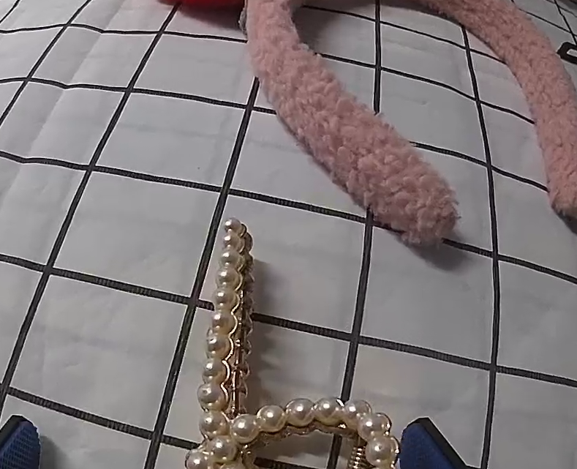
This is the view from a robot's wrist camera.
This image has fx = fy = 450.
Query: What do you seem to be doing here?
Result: You seem to be reaching to pick up the pearl-covered accessory.
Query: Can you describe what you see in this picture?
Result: A gold hair accessory trimmed with pearl-like beads lies on a white cloth with a black grid, near a curved pink fuzzy item, with part of something red at the top edge and dark blue gripper tips at the bottom corners.
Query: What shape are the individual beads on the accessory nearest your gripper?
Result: Round, like little balls
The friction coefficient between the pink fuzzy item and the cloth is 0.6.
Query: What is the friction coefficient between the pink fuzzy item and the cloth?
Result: It's 0.6
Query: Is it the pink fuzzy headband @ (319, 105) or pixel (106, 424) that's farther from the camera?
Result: The pink fuzzy headband @ (319, 105)
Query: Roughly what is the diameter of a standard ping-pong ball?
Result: About 40 mm
